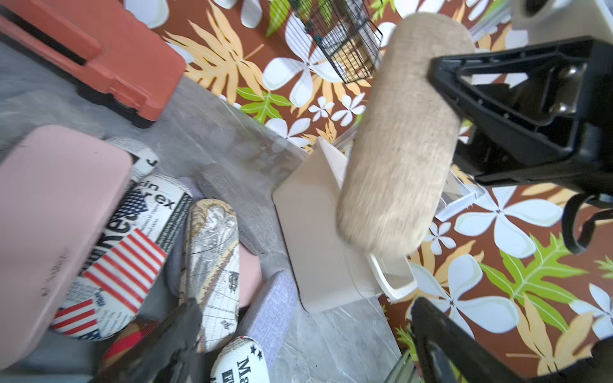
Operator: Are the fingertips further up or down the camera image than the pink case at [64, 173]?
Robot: down
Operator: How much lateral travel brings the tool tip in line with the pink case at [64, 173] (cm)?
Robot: 19.5 centimeters to the left
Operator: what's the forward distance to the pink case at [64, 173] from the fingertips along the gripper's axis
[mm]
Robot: 99 millimeters
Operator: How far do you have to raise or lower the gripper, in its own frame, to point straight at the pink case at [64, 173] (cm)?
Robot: 2.0 centimeters up
